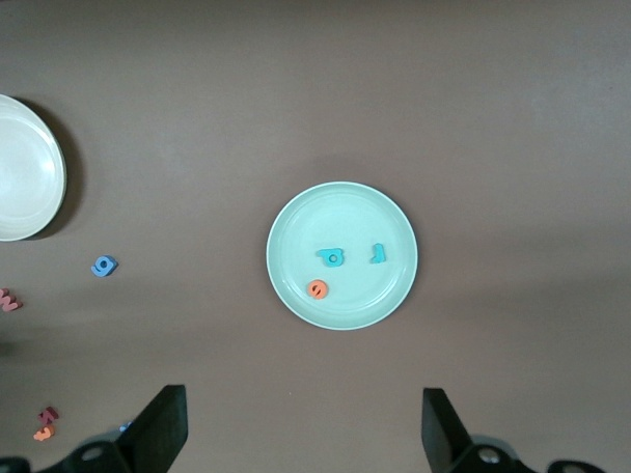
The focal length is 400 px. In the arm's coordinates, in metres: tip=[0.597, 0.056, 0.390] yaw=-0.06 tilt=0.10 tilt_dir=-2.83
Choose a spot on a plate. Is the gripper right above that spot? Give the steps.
Plate: at (343, 235)
Going straight down, the gripper lands at: (350, 251)
Offset right in the picture ~ -0.009 m
Offset up in the picture ~ 0.021 m
Picture right, in the arm's axes = (cos(yaw), sin(yaw)) = (cos(-0.06), sin(-0.06)) = (0.998, -0.060)
Picture up, in the arm's axes = (-sin(yaw), cos(yaw)) = (0.060, 0.998)
Move = offset right * picture right + offset up * picture up = -0.009 * (0.998, -0.060) + 0.021 * (0.060, 0.998) = (-0.008, 0.021) m
Target = tip + move = (0.597, 0.056) + (-0.008, 0.021) = (0.589, 0.077) m
Length of the move = sqrt((-0.008)**2 + 0.021**2) = 0.022 m
Lined up (within 0.02 m)? 0.022 >= 0.02, so no
